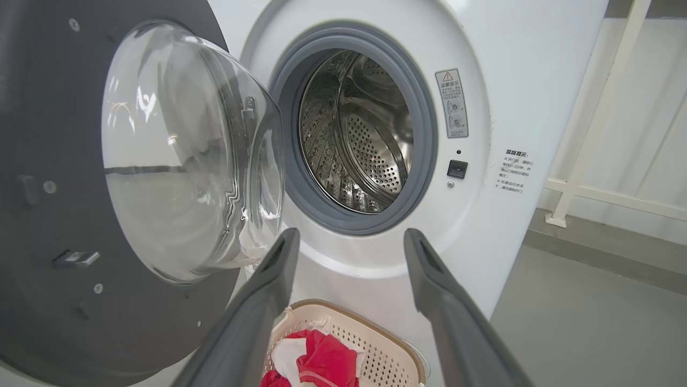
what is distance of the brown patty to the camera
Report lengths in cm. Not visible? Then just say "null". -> null
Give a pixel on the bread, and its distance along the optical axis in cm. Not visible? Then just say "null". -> null
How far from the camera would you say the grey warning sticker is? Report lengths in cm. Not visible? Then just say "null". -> The grey warning sticker sits about 32.3 centimetres away.
